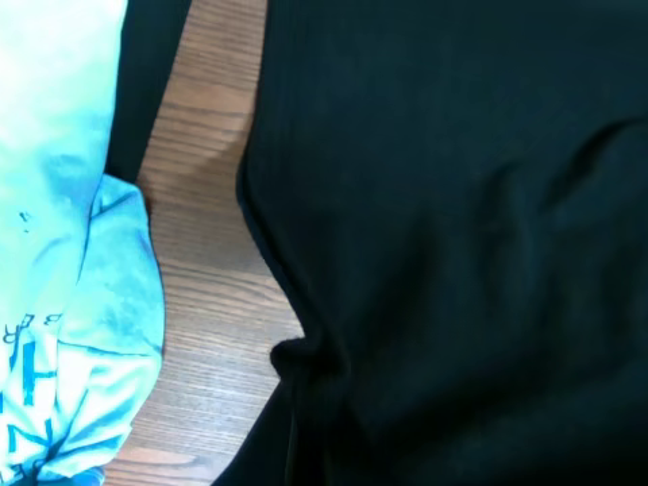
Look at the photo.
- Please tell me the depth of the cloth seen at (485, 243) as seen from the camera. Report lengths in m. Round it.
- 0.30 m
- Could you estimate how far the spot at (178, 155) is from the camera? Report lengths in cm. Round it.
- 29 cm
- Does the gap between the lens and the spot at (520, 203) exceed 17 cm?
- yes
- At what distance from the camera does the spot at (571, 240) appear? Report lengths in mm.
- 304 mm
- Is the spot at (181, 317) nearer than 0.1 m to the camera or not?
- no
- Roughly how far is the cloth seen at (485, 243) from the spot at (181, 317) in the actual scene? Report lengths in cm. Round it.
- 22 cm
